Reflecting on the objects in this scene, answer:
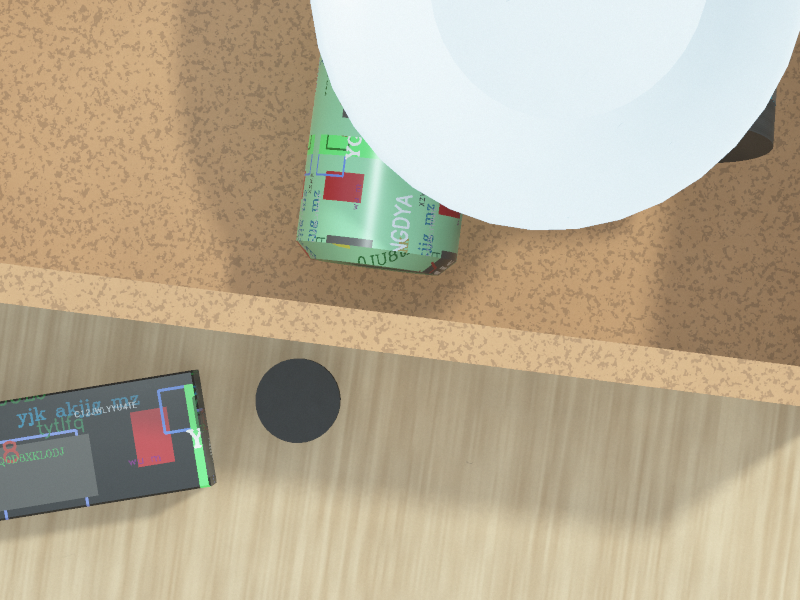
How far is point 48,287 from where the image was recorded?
1.02 m

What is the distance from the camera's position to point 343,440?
1.14m

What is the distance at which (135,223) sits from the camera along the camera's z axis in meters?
1.14

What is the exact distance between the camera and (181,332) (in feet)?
3.74

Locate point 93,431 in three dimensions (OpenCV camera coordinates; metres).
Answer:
(-0.116, 0.050, 1.104)

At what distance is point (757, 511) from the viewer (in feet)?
3.74

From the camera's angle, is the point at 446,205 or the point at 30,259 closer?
the point at 446,205

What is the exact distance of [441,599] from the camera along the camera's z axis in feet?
3.74

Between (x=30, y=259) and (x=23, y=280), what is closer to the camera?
(x=23, y=280)

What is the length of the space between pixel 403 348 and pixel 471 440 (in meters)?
0.13

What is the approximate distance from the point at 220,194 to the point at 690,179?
0.705 ft

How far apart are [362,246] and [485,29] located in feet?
0.30

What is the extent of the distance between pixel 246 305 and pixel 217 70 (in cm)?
15.1

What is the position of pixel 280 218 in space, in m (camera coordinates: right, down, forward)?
(-0.047, -0.032, 1.138)

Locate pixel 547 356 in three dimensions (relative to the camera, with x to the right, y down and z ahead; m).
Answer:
(0.052, 0.020, 1.020)

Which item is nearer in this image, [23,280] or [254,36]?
[23,280]

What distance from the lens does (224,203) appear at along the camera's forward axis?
1138 millimetres

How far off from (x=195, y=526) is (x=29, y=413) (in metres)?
0.08

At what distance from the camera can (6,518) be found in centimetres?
110.4

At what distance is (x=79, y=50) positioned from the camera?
1.14 metres

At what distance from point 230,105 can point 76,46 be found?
0.06 metres
